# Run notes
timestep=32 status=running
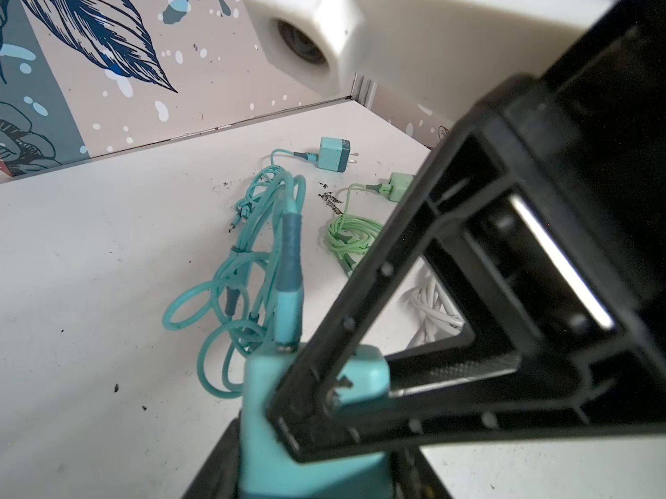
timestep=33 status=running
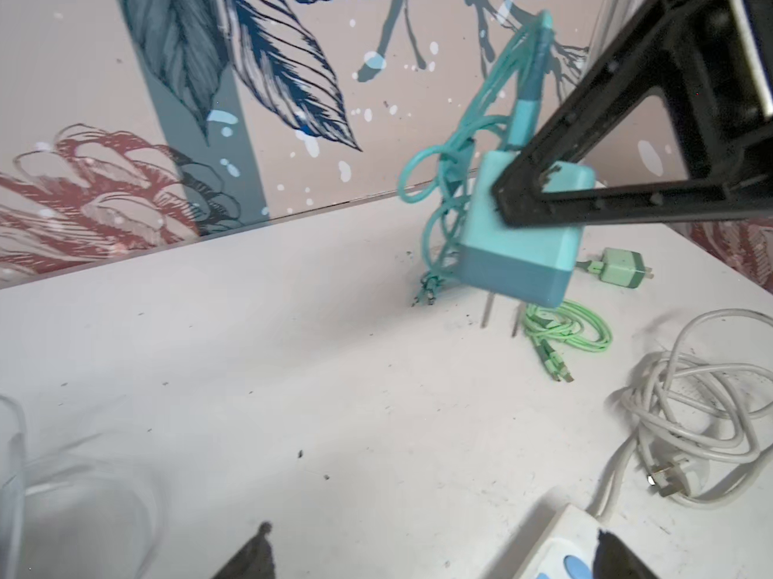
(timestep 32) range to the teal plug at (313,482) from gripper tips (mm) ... 19
